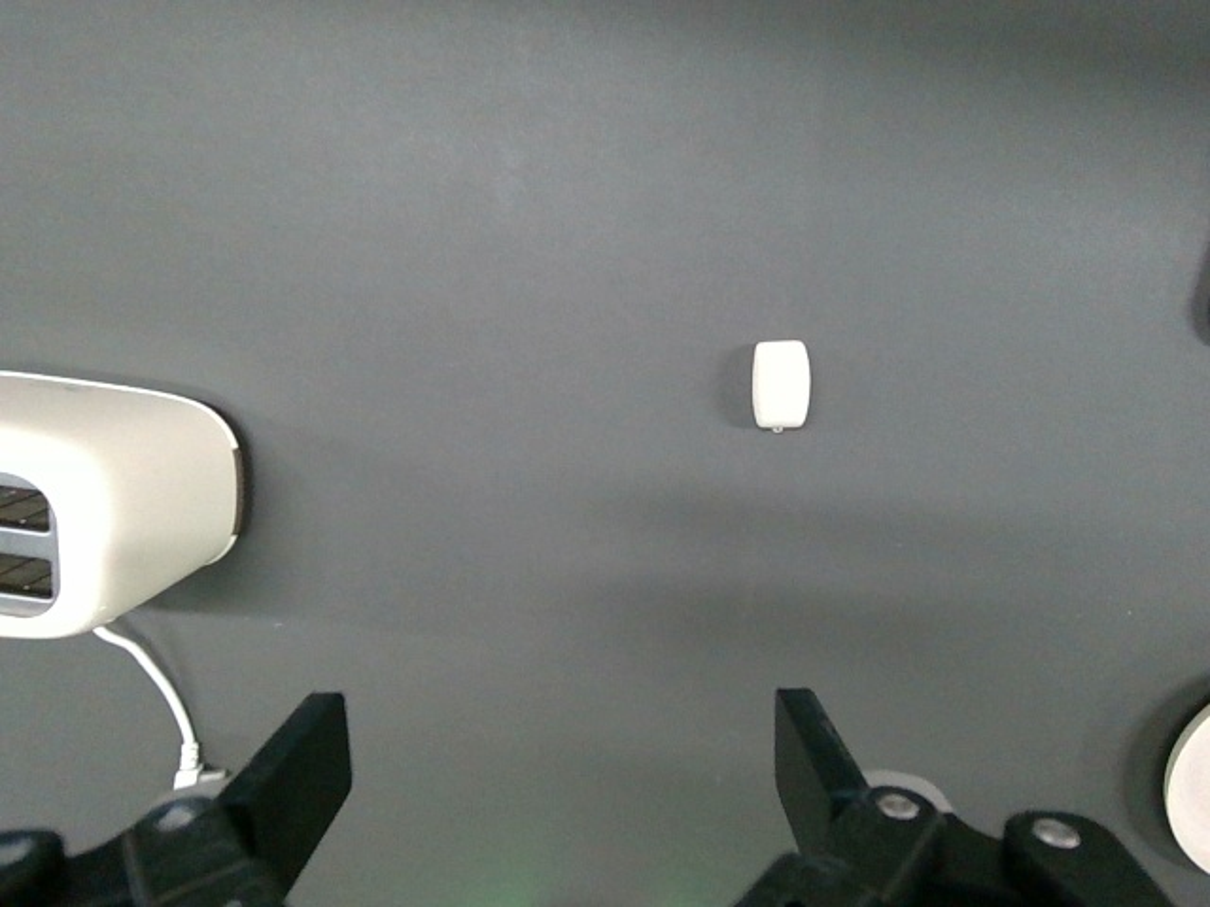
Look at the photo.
Hooking the white toaster and towing it leftward across the picture would take it which way, toward the centre or away from the centre?

away from the centre

Suppose the lens faces south horizontally: is the white toaster more to the west or east of the image centre?

east

